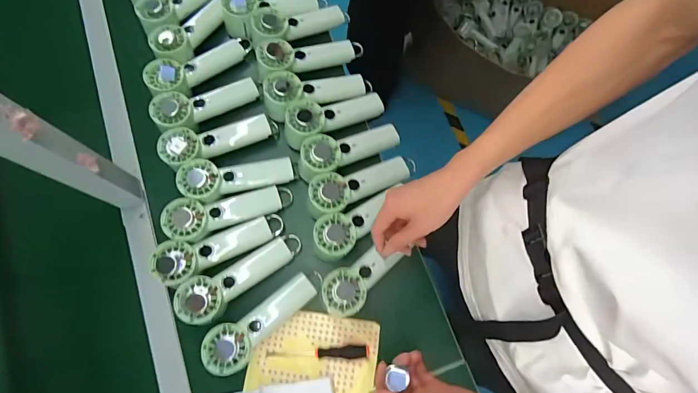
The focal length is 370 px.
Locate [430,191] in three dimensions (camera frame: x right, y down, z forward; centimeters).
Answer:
(9.5, -0.6, 43.6)

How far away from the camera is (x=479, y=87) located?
4.308 feet

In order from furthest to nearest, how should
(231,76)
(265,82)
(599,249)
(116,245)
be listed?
(116,245), (231,76), (265,82), (599,249)

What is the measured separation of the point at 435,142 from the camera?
4.641 feet

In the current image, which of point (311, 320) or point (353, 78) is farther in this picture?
point (353, 78)

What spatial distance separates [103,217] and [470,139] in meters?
1.296

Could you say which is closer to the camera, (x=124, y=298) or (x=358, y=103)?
(x=358, y=103)

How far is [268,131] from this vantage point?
2.075ft

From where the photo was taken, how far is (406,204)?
1.443 ft

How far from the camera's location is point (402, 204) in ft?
1.449

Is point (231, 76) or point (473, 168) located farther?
point (231, 76)

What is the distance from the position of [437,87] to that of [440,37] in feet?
0.673

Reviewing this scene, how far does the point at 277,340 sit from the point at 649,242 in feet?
1.598

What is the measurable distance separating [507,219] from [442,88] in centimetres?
101.1

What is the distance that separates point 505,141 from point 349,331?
35.8 cm

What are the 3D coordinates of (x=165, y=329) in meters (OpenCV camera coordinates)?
(-0.288, 0.208, 0.587)

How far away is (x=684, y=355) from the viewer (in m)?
0.239

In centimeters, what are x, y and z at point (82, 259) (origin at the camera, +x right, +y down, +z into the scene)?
(-54.3, 12.8, 76.3)

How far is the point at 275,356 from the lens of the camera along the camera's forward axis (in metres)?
0.565

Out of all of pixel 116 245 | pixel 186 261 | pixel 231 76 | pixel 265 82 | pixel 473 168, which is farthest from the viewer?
pixel 116 245

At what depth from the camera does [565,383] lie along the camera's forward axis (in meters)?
0.369

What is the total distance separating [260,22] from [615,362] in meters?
0.679

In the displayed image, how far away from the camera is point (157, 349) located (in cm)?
57.4
